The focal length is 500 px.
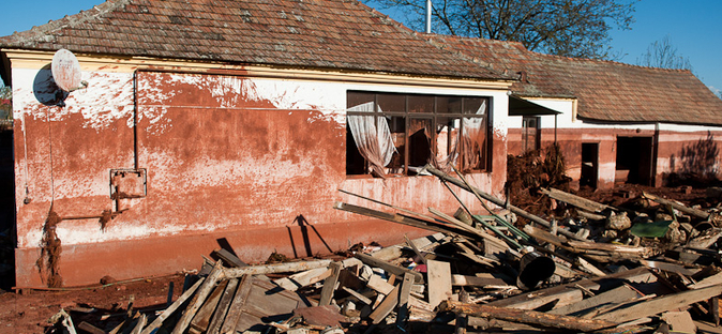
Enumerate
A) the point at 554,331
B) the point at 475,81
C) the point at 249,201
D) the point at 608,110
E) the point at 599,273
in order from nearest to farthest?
the point at 554,331, the point at 599,273, the point at 249,201, the point at 475,81, the point at 608,110

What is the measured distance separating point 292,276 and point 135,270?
306cm

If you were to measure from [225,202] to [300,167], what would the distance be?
1.50 metres

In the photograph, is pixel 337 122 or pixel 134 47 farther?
pixel 337 122

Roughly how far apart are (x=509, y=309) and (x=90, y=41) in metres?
7.15

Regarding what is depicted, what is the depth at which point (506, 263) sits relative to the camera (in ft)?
23.9

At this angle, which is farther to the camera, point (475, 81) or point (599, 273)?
point (475, 81)

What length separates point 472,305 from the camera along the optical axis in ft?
17.7

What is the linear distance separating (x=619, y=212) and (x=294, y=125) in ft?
24.1

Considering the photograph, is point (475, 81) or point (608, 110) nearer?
point (475, 81)

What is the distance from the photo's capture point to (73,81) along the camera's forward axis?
726 centimetres

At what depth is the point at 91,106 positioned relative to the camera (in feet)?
25.5

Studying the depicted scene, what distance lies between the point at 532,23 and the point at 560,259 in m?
20.0

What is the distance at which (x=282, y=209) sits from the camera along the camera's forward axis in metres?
9.22

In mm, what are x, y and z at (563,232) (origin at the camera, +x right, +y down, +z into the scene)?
(3583, 1164, 8878)

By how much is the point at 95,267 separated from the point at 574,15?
78.7 feet

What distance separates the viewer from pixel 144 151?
810 cm

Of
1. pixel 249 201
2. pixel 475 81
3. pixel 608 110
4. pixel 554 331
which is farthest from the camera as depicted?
pixel 608 110

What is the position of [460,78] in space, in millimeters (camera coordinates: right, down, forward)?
(2037, -1818, 10353)

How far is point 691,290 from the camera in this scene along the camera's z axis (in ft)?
19.6

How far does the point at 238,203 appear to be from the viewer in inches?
349

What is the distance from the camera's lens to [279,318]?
5980 millimetres

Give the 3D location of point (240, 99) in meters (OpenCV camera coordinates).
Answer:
(-2.09, -1.18, 8.71)
